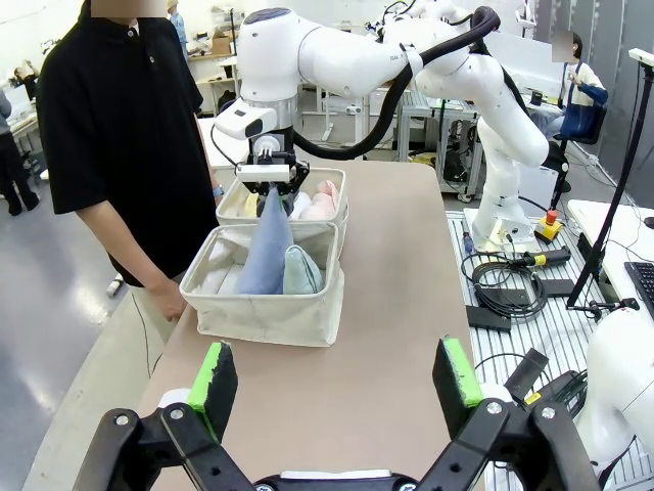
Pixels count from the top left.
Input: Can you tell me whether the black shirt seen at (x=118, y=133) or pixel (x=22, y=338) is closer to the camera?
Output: the black shirt seen at (x=118, y=133)
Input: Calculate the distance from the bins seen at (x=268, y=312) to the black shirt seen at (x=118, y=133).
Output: 0.473 m
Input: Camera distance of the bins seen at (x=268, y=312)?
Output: 0.638 m
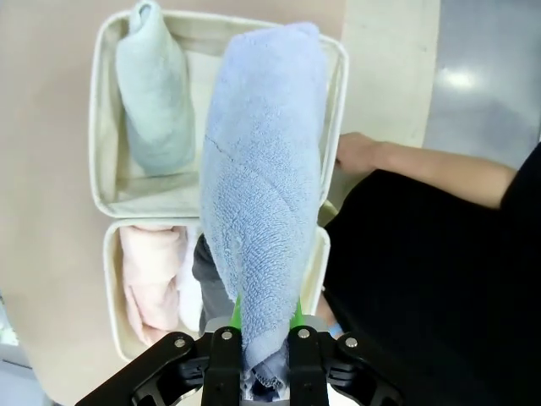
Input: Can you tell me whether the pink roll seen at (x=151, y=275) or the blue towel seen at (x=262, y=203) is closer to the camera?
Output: the blue towel
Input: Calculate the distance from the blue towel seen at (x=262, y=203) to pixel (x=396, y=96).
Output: 1.602 m
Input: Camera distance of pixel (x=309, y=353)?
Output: 0.091 m
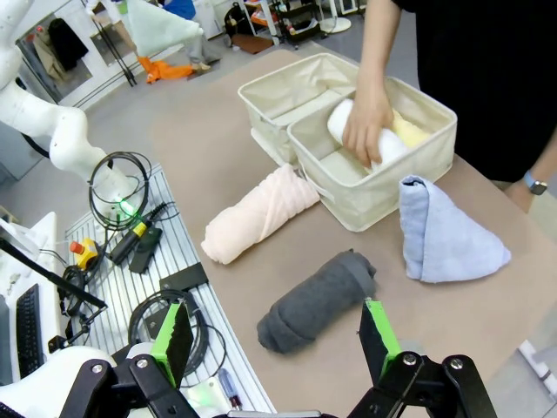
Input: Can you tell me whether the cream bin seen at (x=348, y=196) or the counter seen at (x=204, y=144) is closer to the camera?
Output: the cream bin
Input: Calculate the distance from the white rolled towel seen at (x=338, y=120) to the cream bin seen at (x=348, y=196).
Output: 0.211 m
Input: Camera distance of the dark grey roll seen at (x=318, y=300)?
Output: 0.458 m
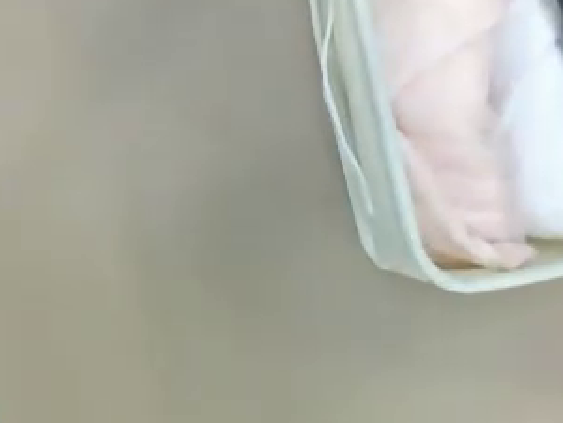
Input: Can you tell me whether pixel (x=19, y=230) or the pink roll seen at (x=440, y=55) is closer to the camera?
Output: the pink roll seen at (x=440, y=55)
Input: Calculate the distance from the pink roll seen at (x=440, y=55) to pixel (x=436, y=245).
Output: 0.111 m
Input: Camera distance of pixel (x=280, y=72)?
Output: 0.435 m
